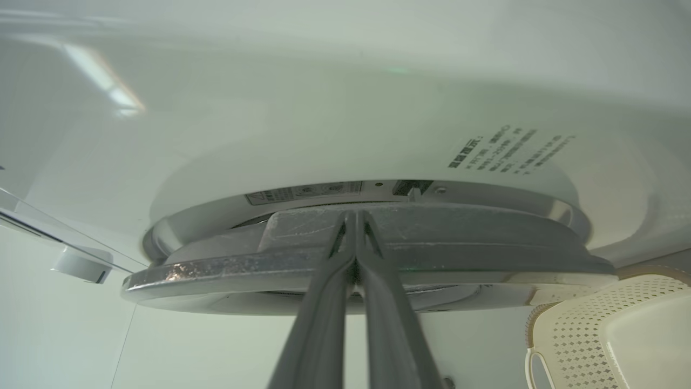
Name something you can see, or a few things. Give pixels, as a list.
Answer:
- basket (594,323)
- door (459,253)

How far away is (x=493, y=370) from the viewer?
65.4cm
